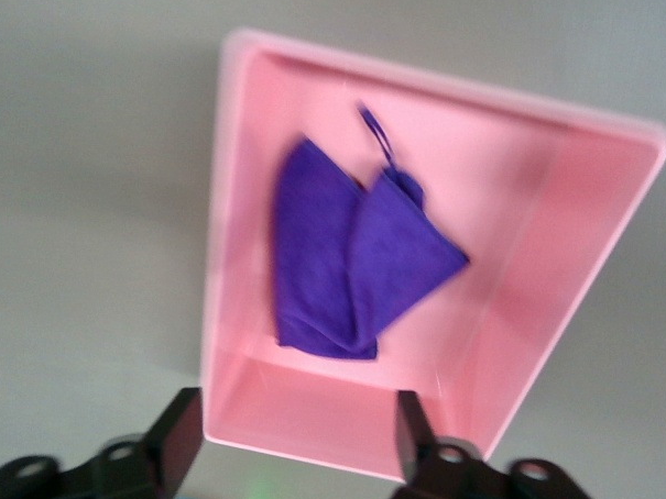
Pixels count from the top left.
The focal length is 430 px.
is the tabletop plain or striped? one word plain
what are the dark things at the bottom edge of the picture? they look like the two black fingers of a gripper.
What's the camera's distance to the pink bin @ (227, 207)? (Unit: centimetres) about 27.7 centimeters
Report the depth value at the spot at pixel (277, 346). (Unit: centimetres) about 44.1 centimeters
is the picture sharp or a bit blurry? it's a bit blurry, with soft edges throughout.
